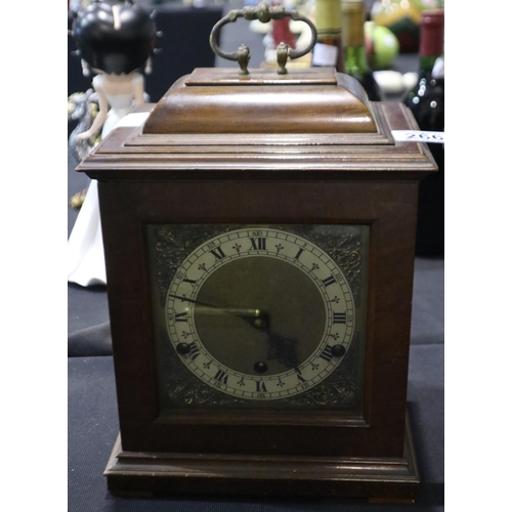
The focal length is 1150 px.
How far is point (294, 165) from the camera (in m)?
0.757
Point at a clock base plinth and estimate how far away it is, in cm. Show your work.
Location: (264, 473)
Edges: (104, 473), (418, 476)
Apparent size = sqrt((418 - 104)^2 + (476 - 473)^2) = 314 px
True size ≈ 23.0 cm
Depth = focal length * true size / apparent size = 1150 * 23.0 / 314 = 84.2 cm
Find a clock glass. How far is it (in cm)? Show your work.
Location: (258, 314)
Edges: (154, 308), (365, 323)
Apparent size = sqrt((365 - 154)^2 + (323 - 308)^2) = 212 px
True size ≈ 15.0 cm
Depth = focal length * true size / apparent size = 1150 * 15.0 / 212 = 81.4 cm
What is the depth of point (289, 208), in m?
0.781
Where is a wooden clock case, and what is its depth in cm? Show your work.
Location: (264, 185)
Edges: (261, 72), (267, 493)
Apparent size = sqrt((267 - 261)^2 + (493 - 72)^2) = 421 px
True size ≈ 28.9 cm
Depth = focal length * true size / apparent size = 1150 * 28.9 / 421 = 78.9 cm
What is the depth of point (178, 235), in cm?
80.1
